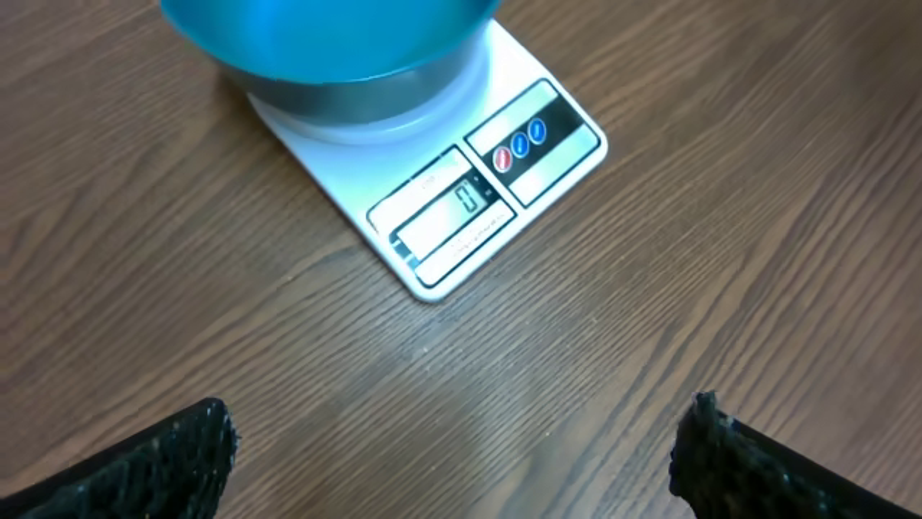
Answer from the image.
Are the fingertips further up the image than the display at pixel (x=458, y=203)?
no
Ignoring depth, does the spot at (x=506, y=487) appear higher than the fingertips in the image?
no
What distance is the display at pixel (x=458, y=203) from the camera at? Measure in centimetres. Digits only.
26.5
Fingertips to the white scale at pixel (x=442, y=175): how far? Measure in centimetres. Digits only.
19.0
